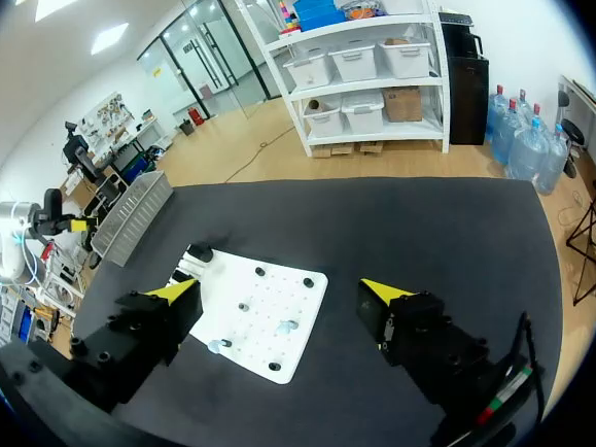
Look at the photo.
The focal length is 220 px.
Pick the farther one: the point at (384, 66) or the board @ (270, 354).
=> point at (384, 66)
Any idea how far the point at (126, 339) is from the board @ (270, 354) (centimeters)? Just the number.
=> 23.6
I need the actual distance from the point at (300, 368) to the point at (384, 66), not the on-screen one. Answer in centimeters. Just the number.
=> 161.1
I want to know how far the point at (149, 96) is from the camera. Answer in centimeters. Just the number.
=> 330.4
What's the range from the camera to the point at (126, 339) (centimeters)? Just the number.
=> 4.4
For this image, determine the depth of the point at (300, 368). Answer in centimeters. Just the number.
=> 22.5
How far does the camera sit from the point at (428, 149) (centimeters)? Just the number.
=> 136.6
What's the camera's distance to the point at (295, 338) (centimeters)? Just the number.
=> 24.5
